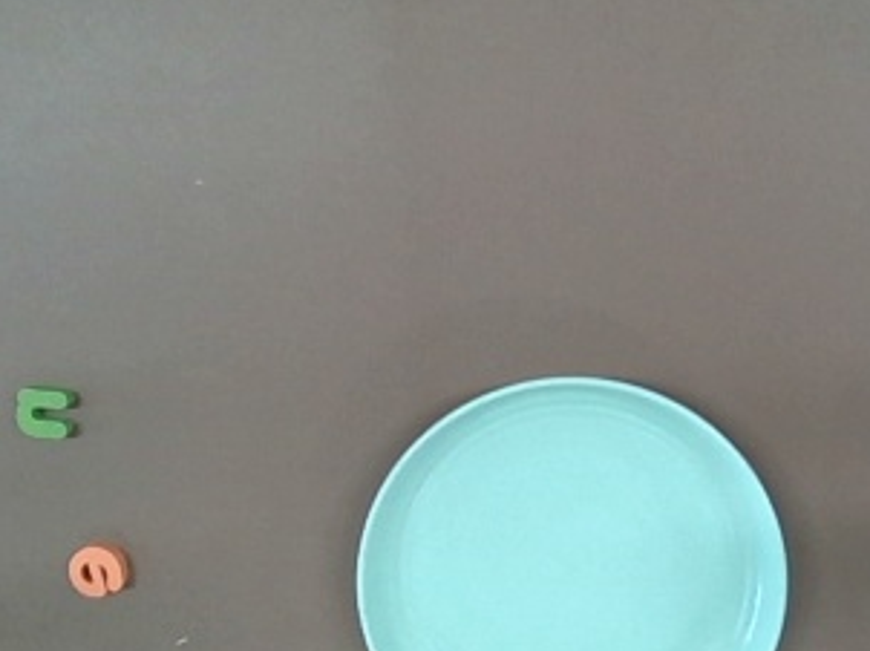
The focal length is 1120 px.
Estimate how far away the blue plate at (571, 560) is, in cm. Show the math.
Actual size ~ 19.8 cm
Edges: (358, 581), (785, 581)
Apparent size = 785 - 358 = 427 px
Distance = focal length * actual size / apparent size = 1120 * 19.8 / 427 = 51.9 cm
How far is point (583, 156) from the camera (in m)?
0.509
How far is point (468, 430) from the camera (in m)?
0.516
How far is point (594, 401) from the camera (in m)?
0.514
